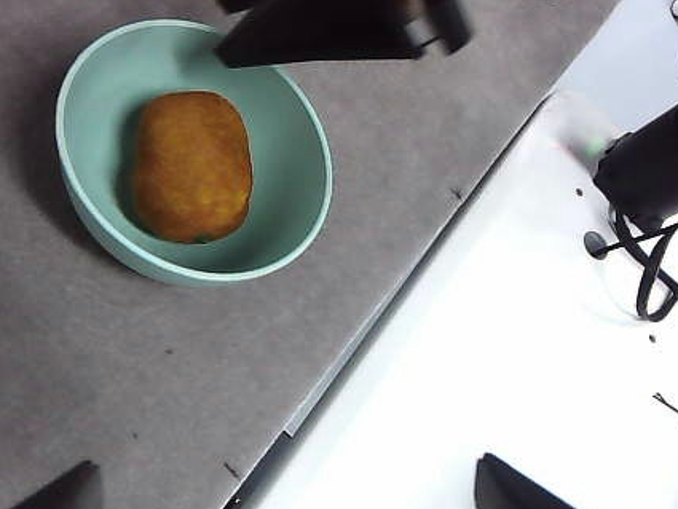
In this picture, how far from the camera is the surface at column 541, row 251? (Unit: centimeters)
about 46.2 cm
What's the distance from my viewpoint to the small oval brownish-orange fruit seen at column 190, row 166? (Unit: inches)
about 12.2 in
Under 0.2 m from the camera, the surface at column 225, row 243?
no
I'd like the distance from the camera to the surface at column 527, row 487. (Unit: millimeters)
about 107 mm
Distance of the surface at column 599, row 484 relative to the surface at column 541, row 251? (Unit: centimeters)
about 14.2 cm
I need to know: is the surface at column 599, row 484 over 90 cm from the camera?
no
